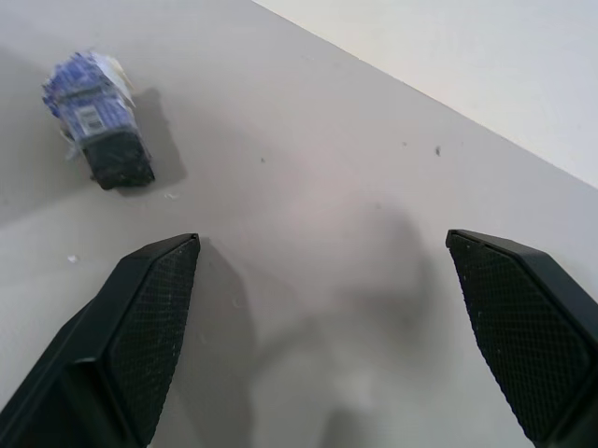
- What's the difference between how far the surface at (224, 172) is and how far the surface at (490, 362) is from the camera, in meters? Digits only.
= 0.037
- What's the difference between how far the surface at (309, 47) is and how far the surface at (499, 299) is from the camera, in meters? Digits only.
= 0.082
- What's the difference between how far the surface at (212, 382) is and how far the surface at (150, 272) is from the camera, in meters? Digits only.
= 0.020
